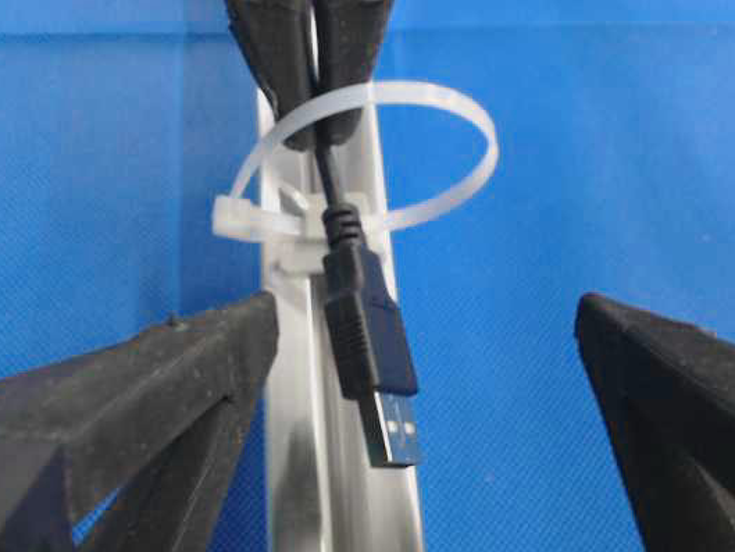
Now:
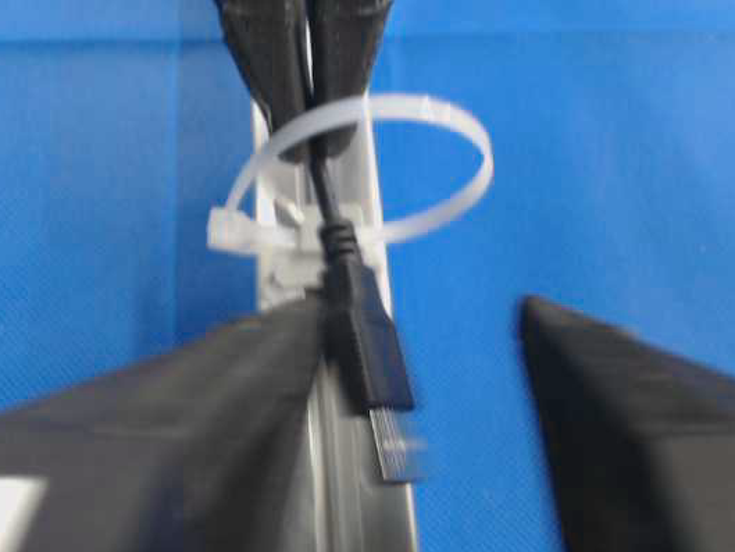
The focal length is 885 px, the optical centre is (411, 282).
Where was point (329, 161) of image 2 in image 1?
[334, 148]
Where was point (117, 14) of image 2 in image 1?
[121, 9]
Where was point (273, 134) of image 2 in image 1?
[278, 120]
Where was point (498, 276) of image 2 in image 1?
[501, 266]
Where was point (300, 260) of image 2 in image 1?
[305, 247]
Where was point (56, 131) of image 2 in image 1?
[60, 123]
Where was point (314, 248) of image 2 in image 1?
[319, 235]
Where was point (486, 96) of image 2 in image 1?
[489, 90]
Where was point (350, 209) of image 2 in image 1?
[355, 197]
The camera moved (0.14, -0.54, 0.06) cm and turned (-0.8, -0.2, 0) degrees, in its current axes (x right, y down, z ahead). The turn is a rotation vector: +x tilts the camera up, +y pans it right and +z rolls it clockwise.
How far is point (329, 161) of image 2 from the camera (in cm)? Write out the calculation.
In image 1: (334, 148)
Lens distortion: small
Without the rotation = (334, 148) rotated by (0.8, 0.2, 0) degrees = (337, 135)
Parallax in y = 135 - 161 = -26 px
Pixels from centre = 135 - 282 = -147 px
Depth = (focal length * move down - pixels from centre * move ahead) / parallax = (885 * (-0.54) - (-147) * 0.06) / (-26) = (-477.9 - (-8.82)) / (-26) = -469.08 / (-26) = 18.0 cm
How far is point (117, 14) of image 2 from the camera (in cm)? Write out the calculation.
In image 1: (121, 9)
Lens distortion: small
Without the rotation = (121, 9) rotated by (0.8, 0.2, 0) degrees = (123, -4)
Parallax in y = -4 - 14 = -18 px
Pixels from centre = -4 - 282 = -286 px
Depth = (focal length * move down - pixels from centre * move ahead) / parallax = (885 * (-0.54) - (-286) * 0.06) / (-18) = (-477.9 - (-17.16)) / (-18) = -460.74 / (-18) = 25.6 cm
